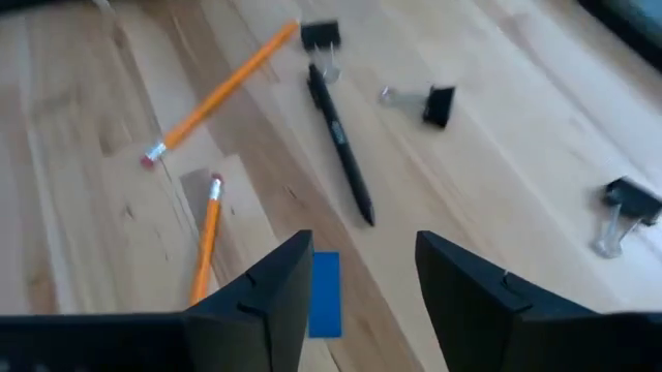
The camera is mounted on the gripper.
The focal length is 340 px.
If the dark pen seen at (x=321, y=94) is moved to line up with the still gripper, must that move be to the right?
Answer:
yes
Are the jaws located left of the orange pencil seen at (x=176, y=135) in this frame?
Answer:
no
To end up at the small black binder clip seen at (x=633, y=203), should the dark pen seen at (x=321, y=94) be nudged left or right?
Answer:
right
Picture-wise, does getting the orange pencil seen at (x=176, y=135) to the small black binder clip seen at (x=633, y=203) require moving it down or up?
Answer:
down
